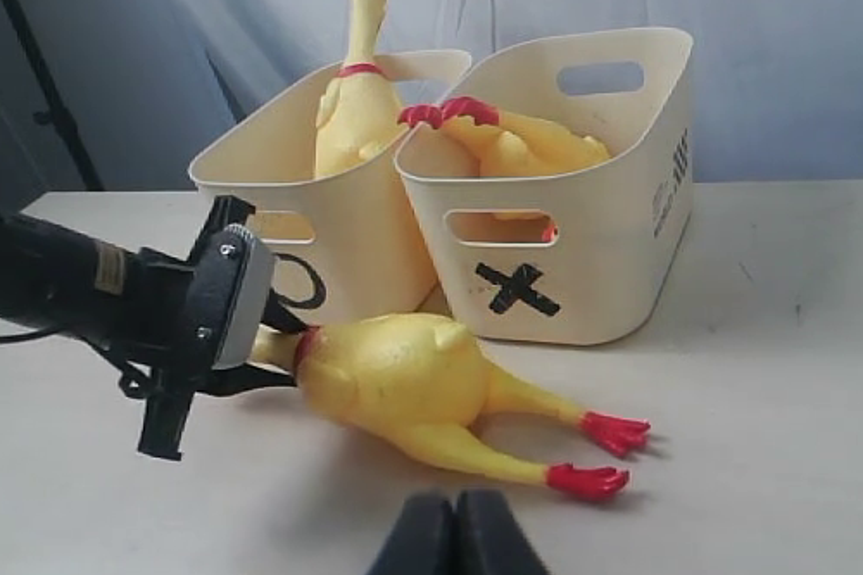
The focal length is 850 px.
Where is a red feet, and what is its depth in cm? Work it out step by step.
Position in the image: (620, 435)
Edges: (582, 430), (645, 441)
Span in the image = sqrt((645 - 582)**2 + (441 - 430)**2) = 64 px
Physical span ~ 3.8 cm
Distance from the camera = focal length * physical span / span in the image = 850 * 3.8 / 64 = 50.5 cm
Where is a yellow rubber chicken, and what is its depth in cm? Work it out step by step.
Position in the image: (409, 379)
Edges: (419, 460), (475, 339)
Span in the image = sqrt((475 - 419)**2 + (460 - 339)**2) = 133 px
Physical span ~ 8.2 cm
Distance from the camera = focal length * physical span / span in the image = 850 * 8.2 / 133 = 52.4 cm
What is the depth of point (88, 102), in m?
1.412
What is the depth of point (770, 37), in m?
0.788
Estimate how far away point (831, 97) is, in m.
0.800
